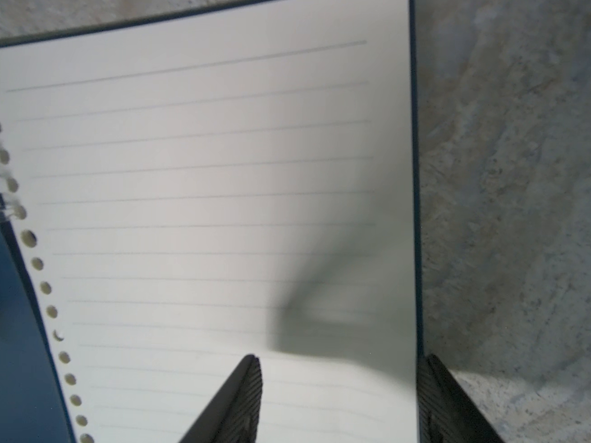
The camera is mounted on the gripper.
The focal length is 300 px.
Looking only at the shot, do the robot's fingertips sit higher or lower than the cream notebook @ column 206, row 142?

lower

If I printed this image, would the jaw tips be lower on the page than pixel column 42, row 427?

no

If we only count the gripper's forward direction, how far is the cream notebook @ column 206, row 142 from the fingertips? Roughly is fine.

around 3 centimeters

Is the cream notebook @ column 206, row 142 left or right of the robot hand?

left

